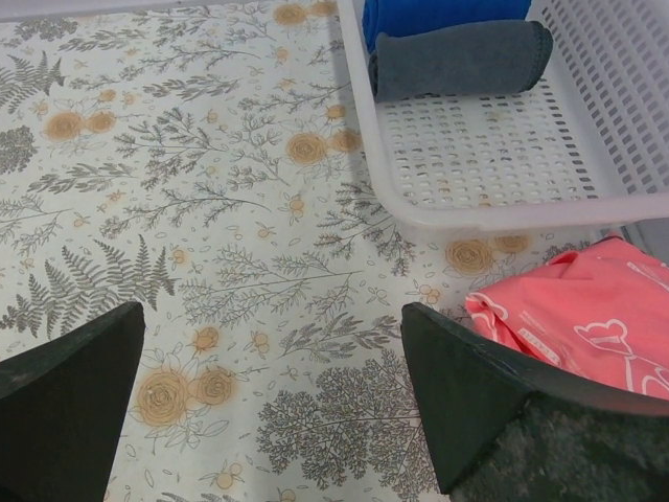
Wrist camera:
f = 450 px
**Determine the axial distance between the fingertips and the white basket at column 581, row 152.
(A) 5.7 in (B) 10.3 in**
(B) 10.3 in

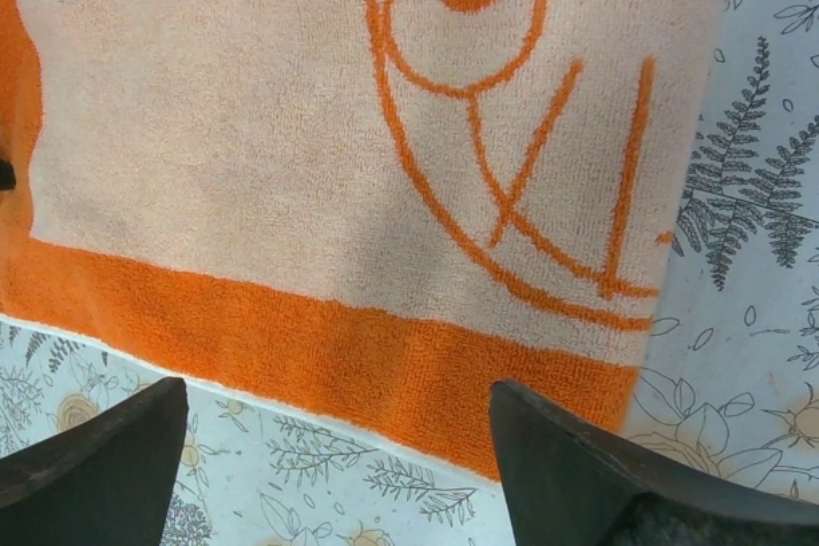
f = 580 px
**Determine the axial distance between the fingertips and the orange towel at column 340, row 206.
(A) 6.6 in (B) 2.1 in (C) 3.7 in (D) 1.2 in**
(C) 3.7 in

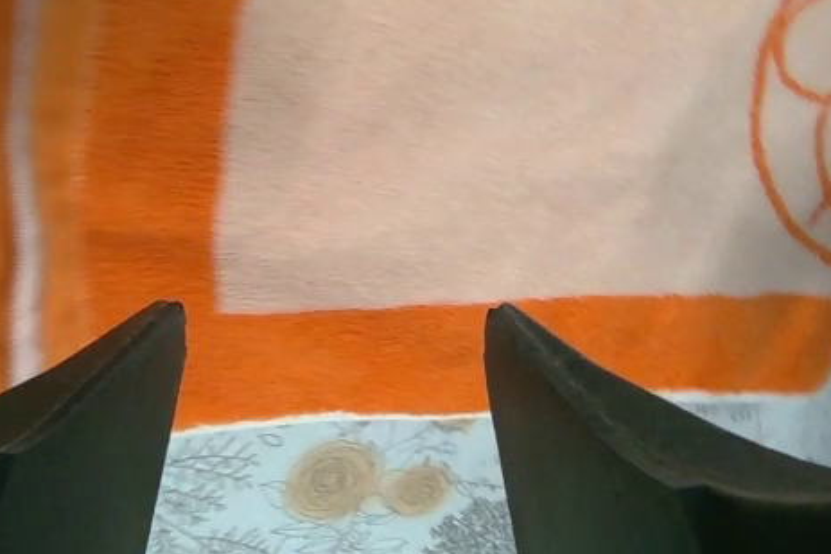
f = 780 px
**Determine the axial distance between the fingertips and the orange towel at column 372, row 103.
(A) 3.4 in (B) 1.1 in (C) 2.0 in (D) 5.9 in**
(A) 3.4 in

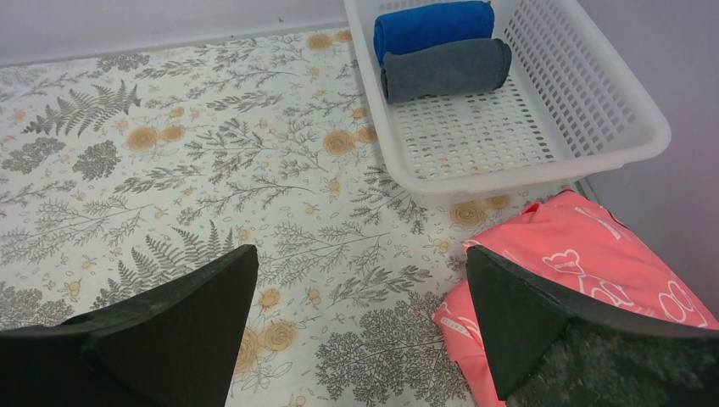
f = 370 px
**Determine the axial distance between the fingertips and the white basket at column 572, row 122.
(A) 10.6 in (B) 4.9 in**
(A) 10.6 in

